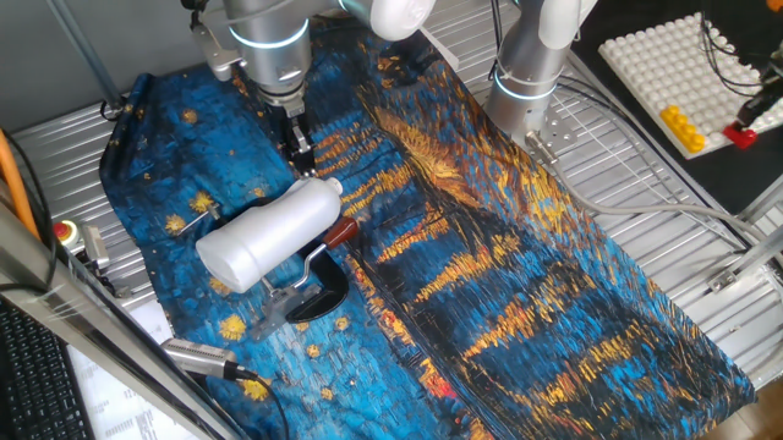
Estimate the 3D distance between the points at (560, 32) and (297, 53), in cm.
47.7
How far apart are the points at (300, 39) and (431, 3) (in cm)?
17.9
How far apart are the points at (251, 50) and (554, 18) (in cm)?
50.1
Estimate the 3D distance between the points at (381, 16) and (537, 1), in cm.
38.6
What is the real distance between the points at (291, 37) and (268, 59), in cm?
4.3
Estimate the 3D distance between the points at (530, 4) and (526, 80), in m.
0.162
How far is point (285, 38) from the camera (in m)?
0.705
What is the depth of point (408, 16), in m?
0.665
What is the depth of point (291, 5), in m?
0.673
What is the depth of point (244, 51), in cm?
72.8
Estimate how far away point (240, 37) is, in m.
0.705
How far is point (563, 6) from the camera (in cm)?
90.3
